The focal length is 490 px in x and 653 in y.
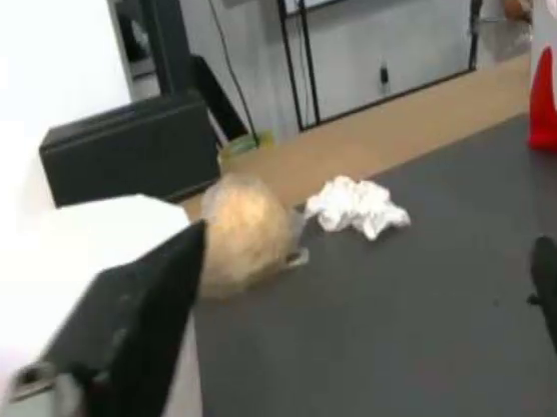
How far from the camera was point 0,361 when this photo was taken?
1.071ft

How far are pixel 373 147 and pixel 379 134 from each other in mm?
53

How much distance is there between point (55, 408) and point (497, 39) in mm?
2707

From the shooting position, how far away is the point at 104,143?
61.9 cm

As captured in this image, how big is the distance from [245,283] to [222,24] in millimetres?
3020

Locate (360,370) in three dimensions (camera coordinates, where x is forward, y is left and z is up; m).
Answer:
(0.292, -0.050, -0.075)

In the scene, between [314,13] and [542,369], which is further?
[314,13]

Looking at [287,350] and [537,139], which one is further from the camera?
[537,139]

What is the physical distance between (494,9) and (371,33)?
4.376 feet

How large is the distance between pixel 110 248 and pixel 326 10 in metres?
3.42

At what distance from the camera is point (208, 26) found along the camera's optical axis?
3213 mm

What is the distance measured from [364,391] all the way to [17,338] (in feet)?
0.75

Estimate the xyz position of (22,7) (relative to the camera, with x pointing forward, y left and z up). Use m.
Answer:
(0.684, 0.330, 0.195)

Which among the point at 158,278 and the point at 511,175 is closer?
the point at 158,278

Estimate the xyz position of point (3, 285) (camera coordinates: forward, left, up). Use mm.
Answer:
(335, 179, -39)

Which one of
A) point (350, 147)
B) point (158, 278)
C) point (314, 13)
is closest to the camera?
point (158, 278)

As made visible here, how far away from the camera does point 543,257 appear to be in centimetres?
12.1

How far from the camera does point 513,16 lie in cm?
223.5

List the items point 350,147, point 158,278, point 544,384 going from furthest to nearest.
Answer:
point 350,147 > point 544,384 > point 158,278

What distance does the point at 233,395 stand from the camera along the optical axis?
11.95 inches

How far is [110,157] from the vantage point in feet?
2.05

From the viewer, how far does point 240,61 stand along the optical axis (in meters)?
3.37

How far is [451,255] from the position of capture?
372 mm
